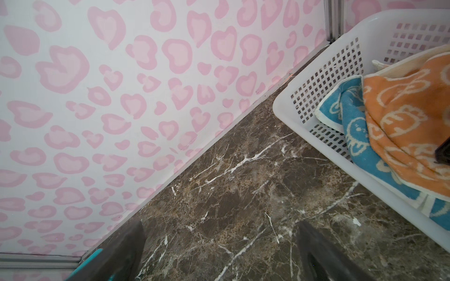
Prompt: Relative to the gripper, how far over to the left or right is the white basket at (x=304, y=80)?
Response: Roughly 177 mm right.

Prompt: Please estimate how far the white basket at (x=304, y=80) lies ahead of the gripper tips along its pointing axis.
Response: Around 272 mm forward.

